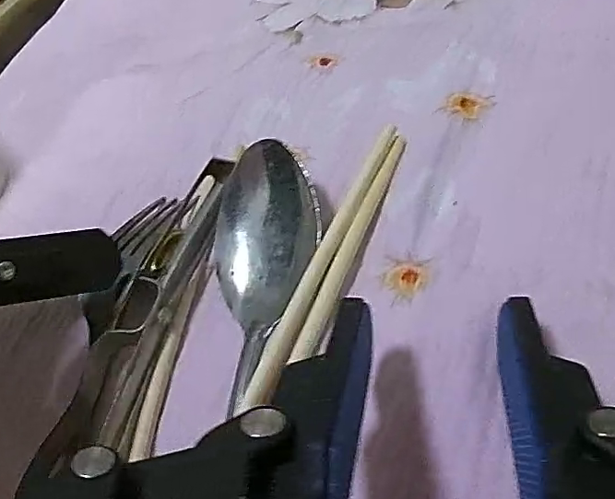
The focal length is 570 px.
Question: Quick one: depth of point (101, 478)? No need to be exact.
Answer: 3 inches.

Question: Depth estimate for point (569, 172), please. No need to be exact.
Answer: 6 inches.

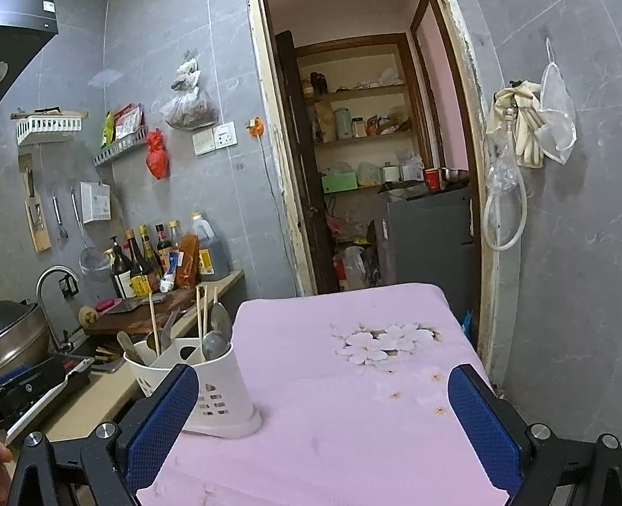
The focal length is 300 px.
Question: Quick one: depth of point (366, 481)? No need to be exact.
Answer: 10 inches.

Question: Depth estimate for point (211, 225), please. No need to be exact.
Answer: 43 inches.

